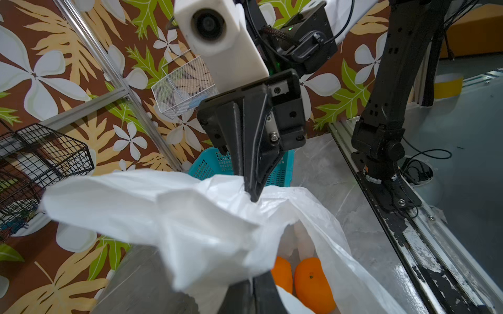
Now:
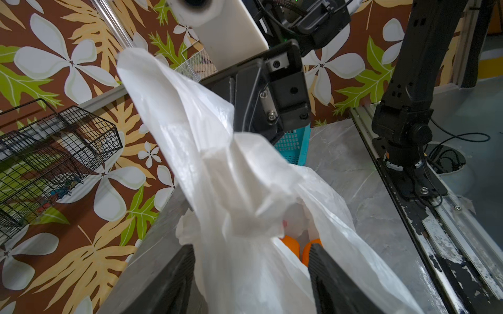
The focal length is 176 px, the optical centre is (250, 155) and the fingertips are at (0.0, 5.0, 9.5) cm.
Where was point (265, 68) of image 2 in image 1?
[269, 94]
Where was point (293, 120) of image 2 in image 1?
[291, 141]
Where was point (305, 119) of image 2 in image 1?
[301, 140]
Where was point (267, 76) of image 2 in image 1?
[271, 101]
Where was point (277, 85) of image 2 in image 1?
[278, 109]
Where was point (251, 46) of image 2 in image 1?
[254, 74]
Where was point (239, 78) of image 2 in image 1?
[246, 103]
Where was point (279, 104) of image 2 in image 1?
[279, 126]
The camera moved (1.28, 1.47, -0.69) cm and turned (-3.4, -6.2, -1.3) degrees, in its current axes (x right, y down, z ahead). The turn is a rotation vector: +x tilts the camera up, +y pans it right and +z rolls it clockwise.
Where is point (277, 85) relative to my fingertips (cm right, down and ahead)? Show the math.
In image 1: (278, 109)
Lens distortion: small, but non-square pixels can throw off triangulation
Estimated depth ≈ 14.8 cm
Right of the camera ≈ 2.3 cm
Down from the camera ≈ -5.5 cm
From the fingertips = (right, down, depth) - fingertips = (2.3, -5.5, 14.8) - (0.0, 5.0, 9.5) = (2.3, -10.5, 5.3) cm
If I closed now, would that point be between the fingertips? no
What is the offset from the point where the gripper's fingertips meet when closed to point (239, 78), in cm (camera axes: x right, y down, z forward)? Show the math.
In image 1: (246, 103)
Lens distortion: small, but non-square pixels can throw off triangulation
Estimated depth ≈ 13.1 cm
Right of the camera ≈ -0.8 cm
Down from the camera ≈ -5.4 cm
From the fingertips = (right, down, depth) - fingertips = (-0.8, -5.4, 13.1) - (0.0, 5.0, 9.5) = (-0.8, -10.4, 3.6) cm
If I closed now, would that point be between the fingertips? no
